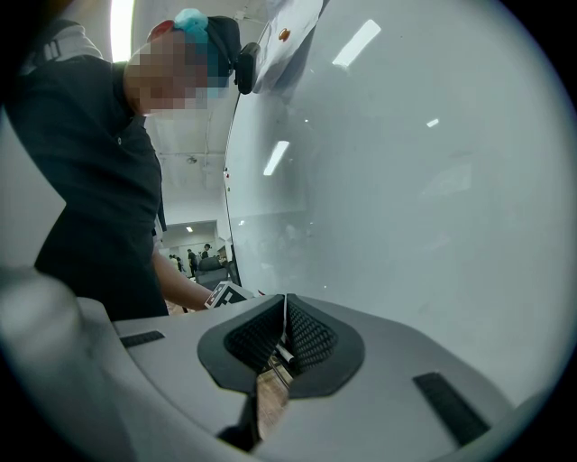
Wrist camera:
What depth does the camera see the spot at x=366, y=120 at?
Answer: Roughly 9 cm from the viewpoint.
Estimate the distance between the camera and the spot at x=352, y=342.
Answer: It's 5 cm away.
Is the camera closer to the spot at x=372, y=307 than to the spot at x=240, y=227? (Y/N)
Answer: Y
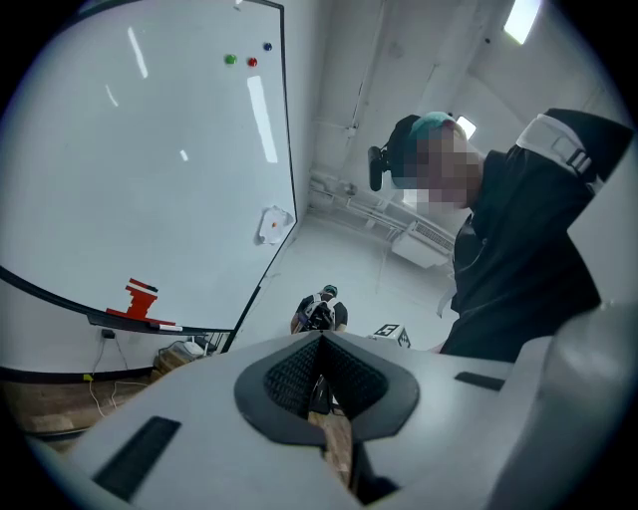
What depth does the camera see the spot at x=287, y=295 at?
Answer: Roughly 245 cm from the viewpoint.
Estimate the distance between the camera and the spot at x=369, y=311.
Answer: It's 252 cm away.
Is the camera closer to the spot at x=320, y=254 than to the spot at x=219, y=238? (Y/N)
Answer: N
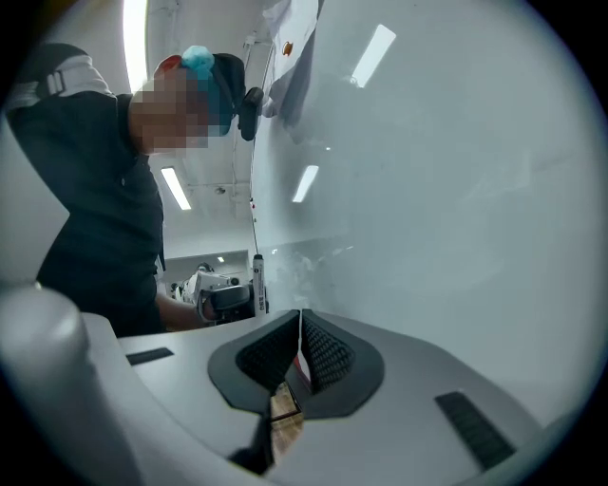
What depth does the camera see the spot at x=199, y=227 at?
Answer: Roughly 323 cm from the viewpoint.
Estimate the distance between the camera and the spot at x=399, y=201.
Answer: It's 7 cm away.
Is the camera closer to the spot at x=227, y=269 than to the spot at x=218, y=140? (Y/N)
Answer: N
